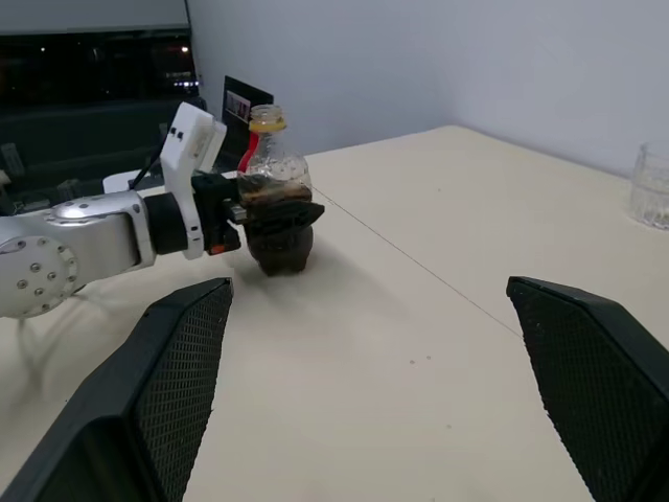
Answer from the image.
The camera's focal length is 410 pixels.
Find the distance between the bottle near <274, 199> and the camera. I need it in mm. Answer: About 374 mm.
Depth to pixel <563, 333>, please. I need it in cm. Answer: About 8.0 cm.
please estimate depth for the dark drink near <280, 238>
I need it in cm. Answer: About 39.5 cm.
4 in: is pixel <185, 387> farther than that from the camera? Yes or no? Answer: No.
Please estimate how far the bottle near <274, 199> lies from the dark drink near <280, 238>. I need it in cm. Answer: About 4.1 cm.
